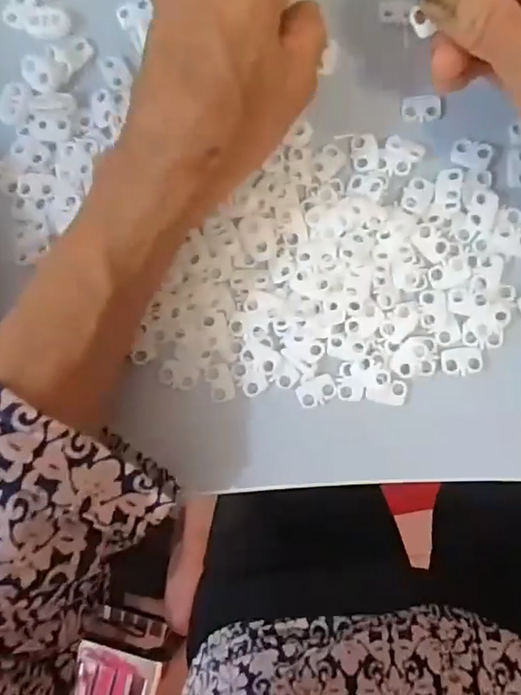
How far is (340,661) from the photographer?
0.348 m

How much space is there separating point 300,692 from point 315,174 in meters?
0.285

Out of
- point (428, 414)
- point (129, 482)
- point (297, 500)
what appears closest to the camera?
point (129, 482)

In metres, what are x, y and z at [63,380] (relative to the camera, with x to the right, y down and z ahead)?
(-0.074, 0.012, 0.231)

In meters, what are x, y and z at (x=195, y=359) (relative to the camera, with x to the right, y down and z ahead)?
(-0.029, 0.006, 0.278)

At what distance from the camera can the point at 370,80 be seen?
0.285 metres

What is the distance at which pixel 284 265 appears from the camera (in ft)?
0.898

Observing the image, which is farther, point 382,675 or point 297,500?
point 297,500

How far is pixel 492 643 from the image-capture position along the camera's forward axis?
1.106 ft

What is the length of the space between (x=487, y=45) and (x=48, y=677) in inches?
12.56

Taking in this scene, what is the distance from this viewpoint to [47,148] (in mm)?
298

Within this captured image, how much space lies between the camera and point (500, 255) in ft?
0.860

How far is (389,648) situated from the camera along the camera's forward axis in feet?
1.146

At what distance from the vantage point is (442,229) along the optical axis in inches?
10.51

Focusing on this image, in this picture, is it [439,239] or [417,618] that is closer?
[439,239]

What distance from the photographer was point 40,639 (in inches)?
9.90

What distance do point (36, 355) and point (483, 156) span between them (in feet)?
0.696

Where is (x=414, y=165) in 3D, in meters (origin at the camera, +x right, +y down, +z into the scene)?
(0.073, -0.086, 0.272)

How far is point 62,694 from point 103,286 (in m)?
0.193

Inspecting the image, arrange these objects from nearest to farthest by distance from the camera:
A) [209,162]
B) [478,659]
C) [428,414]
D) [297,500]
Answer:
[209,162] → [428,414] → [478,659] → [297,500]

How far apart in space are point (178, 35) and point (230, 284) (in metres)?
0.104

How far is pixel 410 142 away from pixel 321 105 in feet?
0.157

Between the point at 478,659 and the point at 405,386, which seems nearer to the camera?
the point at 405,386
